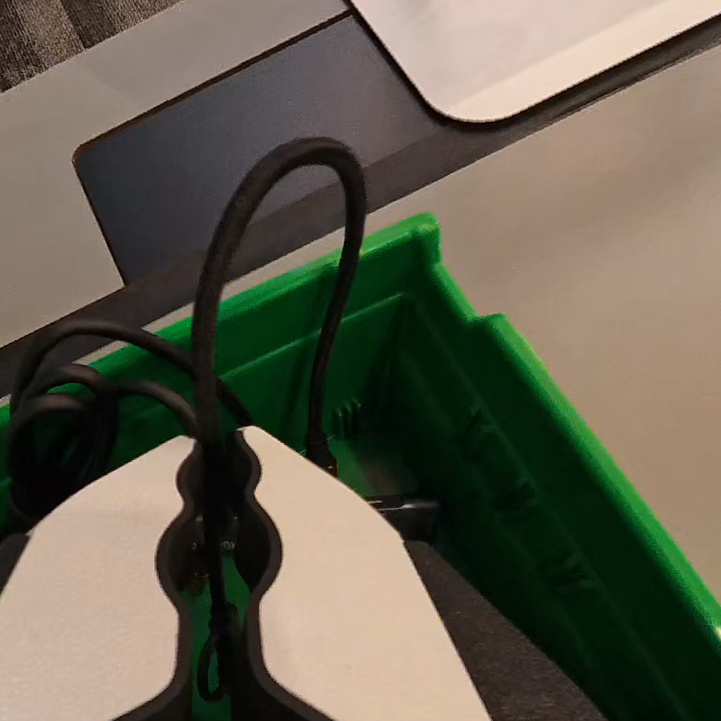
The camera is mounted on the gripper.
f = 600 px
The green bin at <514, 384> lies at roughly 160 millimeters from the camera.
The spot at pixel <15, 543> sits 79 millimeters from the camera.
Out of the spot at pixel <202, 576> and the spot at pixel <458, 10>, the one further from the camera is the spot at pixel <458, 10>.
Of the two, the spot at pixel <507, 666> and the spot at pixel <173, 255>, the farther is the spot at pixel <173, 255>.
